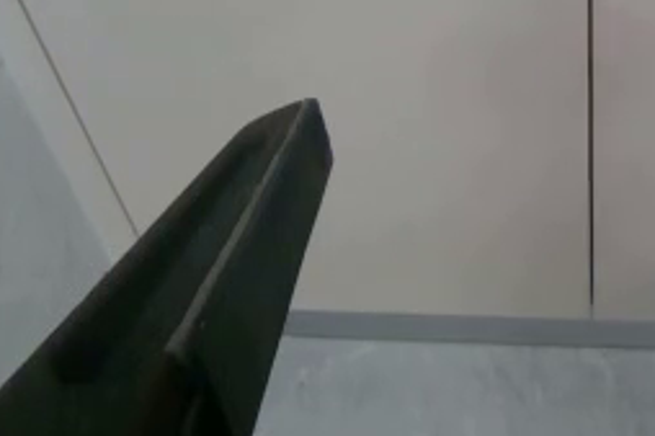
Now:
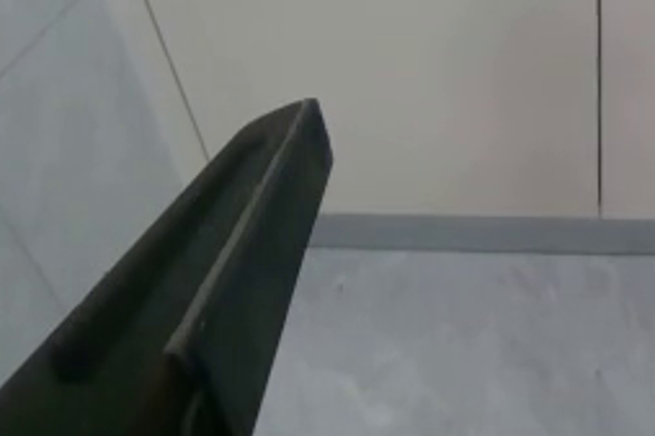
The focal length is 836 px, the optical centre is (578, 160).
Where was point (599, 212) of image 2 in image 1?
[591, 314]
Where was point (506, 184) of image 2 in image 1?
[485, 282]
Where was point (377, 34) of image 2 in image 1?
[332, 125]
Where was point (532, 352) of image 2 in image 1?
out of view
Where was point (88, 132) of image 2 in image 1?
out of view
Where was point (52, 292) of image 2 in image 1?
out of view
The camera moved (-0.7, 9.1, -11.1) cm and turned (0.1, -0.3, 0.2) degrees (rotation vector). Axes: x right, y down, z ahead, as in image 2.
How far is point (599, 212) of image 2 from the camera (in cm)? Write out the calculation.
In image 1: (591, 314)
Lens distortion: small
With the camera's turn undone = (591, 314) rotated by (-0.1, 0.3, -0.2) degrees = (596, 315)
Shift in y = 315 - 212 = 103 px
Pixels from centre = 315 - 160 = 155 px
Depth = (focal length * move down - pixels from centre * move ahead) / shift = (836 * 9.1 - 155 * (-11.1)) / 103 = (7607.6 - (-1720.5)) / 103 = 9328.1 / 103 = 90.6 cm
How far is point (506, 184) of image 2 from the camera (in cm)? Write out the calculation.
In image 1: (485, 282)
Lens distortion: small
With the camera's turn undone = (485, 282) rotated by (-0.1, 0.3, -0.2) degrees = (490, 284)
Shift in y = 284 - 184 = 100 px
Pixels from centre = 284 - 160 = 124 px
Depth = (focal length * move down - pixels from centre * move ahead) / shift = (836 * 9.1 - 124 * (-11.1)) / 100 = (7607.6 - (-1376.4)) / 100 = 8984 / 100 = 89.8 cm
